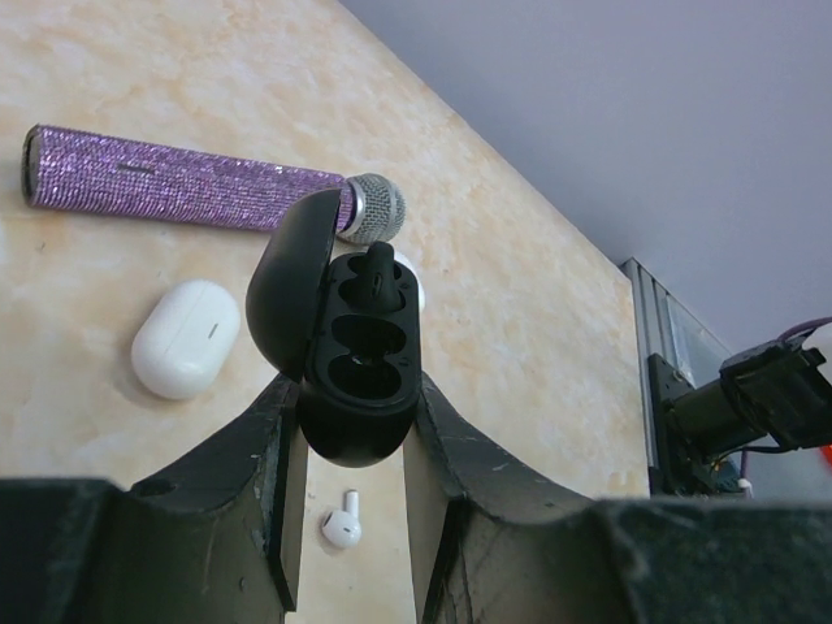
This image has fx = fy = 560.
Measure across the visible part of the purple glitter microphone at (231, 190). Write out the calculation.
Real size: about 22.5 cm
Opposite edges: (24, 164), (403, 213)
Size in the image = sqrt((403 - 24)^2 + (213 - 164)^2) = 382 px
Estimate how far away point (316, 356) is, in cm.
11.1
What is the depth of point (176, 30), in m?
0.431
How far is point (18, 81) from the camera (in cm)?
30.8
